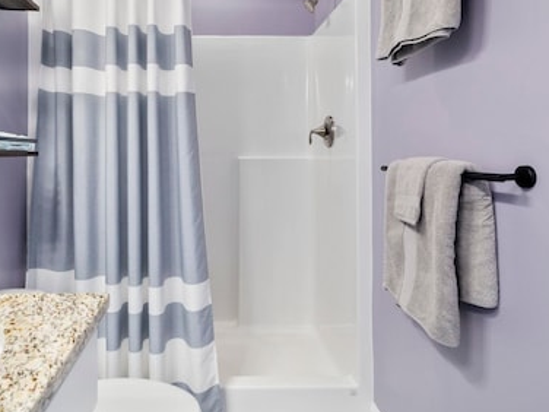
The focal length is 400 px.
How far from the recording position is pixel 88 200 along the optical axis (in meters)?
1.41

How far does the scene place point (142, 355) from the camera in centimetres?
154

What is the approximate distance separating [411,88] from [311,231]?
1.18 meters

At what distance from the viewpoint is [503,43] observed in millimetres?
942

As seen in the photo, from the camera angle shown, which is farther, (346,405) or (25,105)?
(346,405)

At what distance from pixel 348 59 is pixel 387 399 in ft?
4.47

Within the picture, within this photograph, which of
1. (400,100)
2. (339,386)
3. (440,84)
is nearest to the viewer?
(440,84)

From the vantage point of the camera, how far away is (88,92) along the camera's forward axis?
4.52 ft

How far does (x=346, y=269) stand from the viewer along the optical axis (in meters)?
1.86

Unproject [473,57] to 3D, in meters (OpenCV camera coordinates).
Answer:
(0.48, -0.37, 1.04)

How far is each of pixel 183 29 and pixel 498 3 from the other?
99cm

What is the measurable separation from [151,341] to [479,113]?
1.30 meters

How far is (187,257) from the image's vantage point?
149 centimetres

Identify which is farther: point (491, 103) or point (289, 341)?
point (289, 341)

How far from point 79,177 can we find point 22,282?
50cm

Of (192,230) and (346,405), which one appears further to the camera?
(346,405)

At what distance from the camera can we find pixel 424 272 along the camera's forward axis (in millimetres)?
1129

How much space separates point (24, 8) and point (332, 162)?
1469 mm

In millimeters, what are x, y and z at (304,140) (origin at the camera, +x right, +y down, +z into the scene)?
(162, -397, 2402)

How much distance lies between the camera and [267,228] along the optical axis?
2.36 meters

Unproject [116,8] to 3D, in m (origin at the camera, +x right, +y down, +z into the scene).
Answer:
(-0.60, -0.75, 1.37)

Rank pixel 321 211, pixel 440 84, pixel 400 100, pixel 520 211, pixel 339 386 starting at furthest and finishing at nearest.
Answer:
pixel 321 211 > pixel 339 386 > pixel 400 100 > pixel 440 84 > pixel 520 211

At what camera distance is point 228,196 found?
2.35 m
